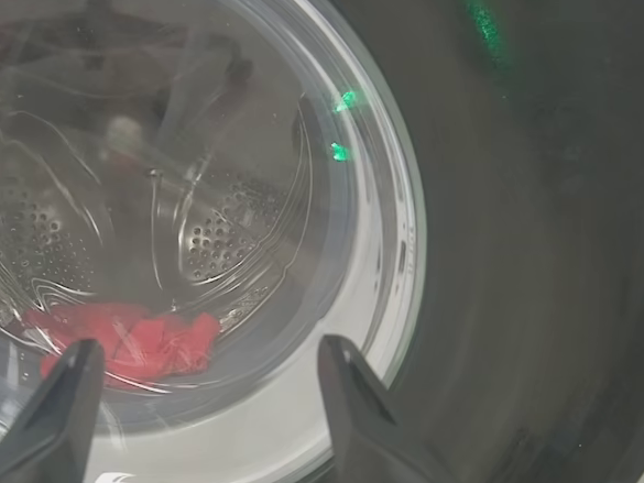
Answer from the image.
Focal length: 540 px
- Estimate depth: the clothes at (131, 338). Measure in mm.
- 390 millimeters.
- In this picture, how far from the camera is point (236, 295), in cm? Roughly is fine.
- 40 centimeters.
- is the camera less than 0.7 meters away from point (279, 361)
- Yes.
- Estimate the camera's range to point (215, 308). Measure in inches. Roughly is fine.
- 16 inches.
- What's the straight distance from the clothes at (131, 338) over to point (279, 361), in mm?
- 117 millimeters.
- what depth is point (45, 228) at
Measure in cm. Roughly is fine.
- 35 centimeters.
